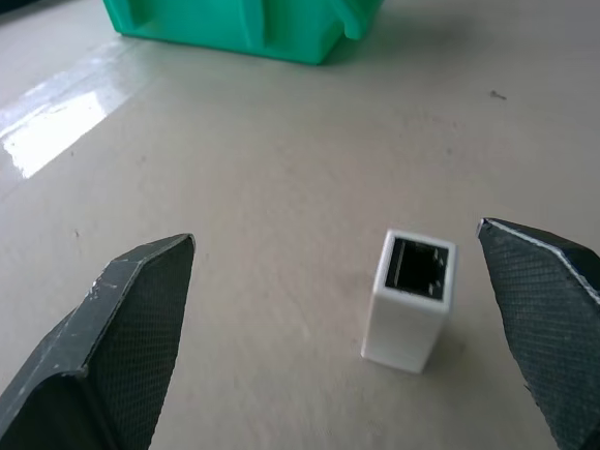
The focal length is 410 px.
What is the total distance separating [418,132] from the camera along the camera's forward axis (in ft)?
0.598

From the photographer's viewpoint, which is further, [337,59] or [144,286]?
[337,59]

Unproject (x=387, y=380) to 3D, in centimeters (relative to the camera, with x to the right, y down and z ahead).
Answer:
(2.4, 4.3, 11.1)

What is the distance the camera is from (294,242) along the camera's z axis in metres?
0.145

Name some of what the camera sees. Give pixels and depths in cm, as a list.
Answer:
- white coupler (412, 298): 9.0 cm

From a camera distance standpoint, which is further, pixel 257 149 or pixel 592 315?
pixel 257 149

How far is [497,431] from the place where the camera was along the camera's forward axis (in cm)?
9.8

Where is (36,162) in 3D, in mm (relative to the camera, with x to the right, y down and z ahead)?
(-121, -29, 185)

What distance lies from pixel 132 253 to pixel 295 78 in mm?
166

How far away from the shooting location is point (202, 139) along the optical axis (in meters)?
0.189

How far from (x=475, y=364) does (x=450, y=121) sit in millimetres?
117

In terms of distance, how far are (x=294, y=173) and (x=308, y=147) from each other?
0.058ft

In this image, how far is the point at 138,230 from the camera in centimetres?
15.3

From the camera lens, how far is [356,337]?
0.395ft

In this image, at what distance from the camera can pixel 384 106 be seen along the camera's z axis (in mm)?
198

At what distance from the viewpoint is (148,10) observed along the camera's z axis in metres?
0.242

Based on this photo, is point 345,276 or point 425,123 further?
point 425,123

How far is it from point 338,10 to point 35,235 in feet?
0.533
